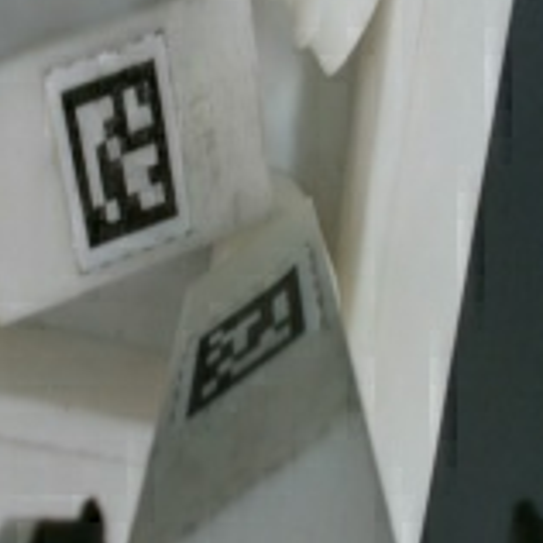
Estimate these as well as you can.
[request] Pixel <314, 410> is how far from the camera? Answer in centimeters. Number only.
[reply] 6.5
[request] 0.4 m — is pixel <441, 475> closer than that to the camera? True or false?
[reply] true
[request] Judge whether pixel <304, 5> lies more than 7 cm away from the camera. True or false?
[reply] true
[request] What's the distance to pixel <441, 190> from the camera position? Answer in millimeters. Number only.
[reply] 130
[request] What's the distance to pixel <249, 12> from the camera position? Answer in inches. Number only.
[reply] 4.5
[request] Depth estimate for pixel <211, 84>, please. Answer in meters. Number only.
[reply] 0.117
